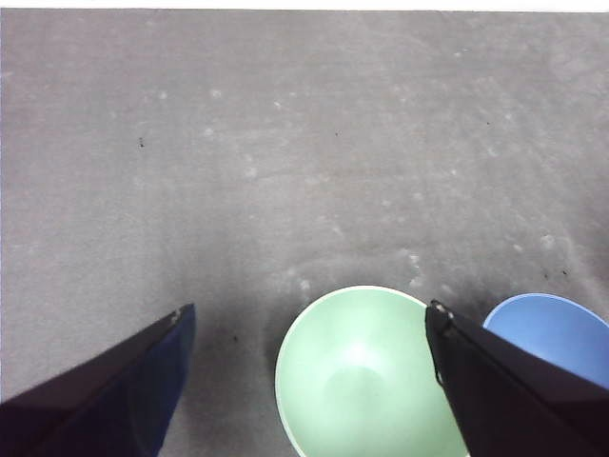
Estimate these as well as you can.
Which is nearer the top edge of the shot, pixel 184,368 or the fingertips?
The fingertips are nearer the top of the shot than pixel 184,368.

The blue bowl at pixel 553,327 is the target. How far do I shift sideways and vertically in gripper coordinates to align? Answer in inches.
The gripper should go 8.5 in to the right and 5.8 in down.

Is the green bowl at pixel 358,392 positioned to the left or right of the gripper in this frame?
Pretty sure it's right.

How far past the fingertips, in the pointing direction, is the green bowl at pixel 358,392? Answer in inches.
Approx. 7.2 in.

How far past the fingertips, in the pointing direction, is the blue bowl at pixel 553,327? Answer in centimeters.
The blue bowl at pixel 553,327: 21.8 cm.

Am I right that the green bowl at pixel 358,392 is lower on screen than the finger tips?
Yes.

